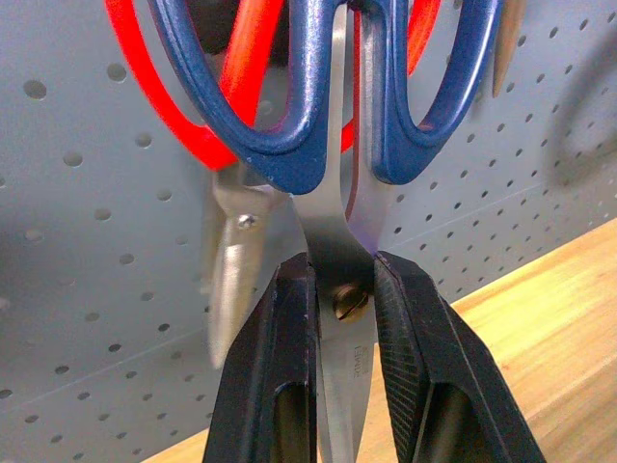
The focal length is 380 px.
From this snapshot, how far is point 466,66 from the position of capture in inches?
3.47

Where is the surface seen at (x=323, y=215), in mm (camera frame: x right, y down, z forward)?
(4, -4, 85)

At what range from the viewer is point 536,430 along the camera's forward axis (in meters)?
0.245

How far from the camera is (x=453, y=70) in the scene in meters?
0.090

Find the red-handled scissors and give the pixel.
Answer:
(198, 135)

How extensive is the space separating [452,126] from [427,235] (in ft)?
0.607

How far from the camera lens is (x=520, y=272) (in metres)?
0.339

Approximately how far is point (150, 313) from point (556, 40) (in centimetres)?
27.7

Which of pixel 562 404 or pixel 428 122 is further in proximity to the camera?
pixel 562 404

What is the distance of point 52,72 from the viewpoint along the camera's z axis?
124 mm

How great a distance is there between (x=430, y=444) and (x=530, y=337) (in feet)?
0.916

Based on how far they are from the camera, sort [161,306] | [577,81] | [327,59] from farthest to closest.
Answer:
[577,81]
[161,306]
[327,59]

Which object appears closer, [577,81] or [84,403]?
[84,403]

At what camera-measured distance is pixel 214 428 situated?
0.188 ft

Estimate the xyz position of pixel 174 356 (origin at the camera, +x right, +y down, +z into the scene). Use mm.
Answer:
(-76, 70, 218)

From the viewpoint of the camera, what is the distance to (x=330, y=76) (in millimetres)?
73

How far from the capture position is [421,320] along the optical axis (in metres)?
0.070

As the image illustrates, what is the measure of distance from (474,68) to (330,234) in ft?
0.171
